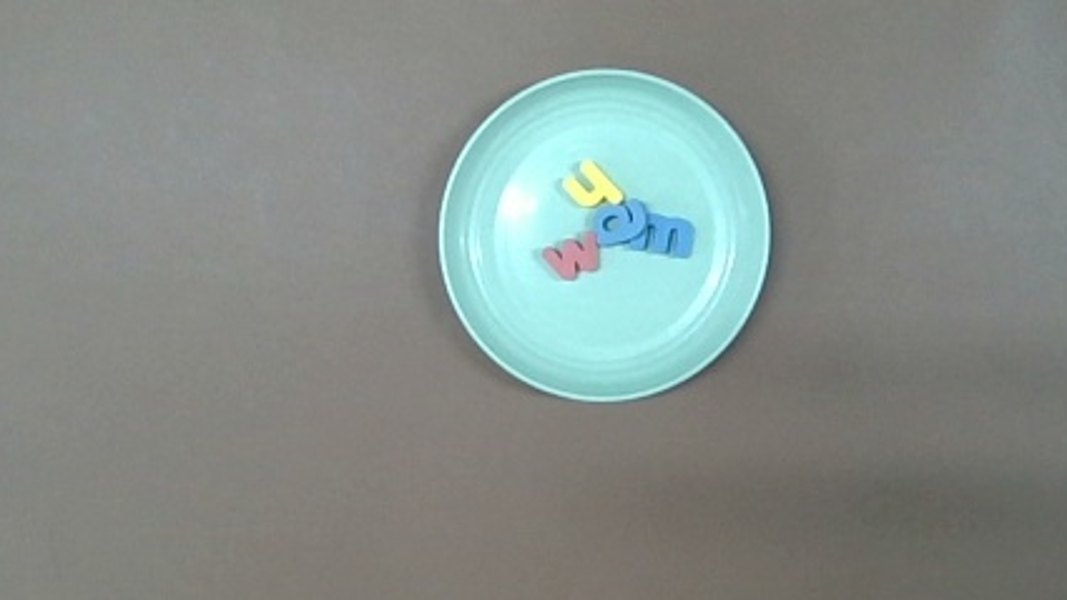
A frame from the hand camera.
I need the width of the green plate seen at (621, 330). 19.9 centimetres
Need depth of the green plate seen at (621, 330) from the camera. 61.3 centimetres
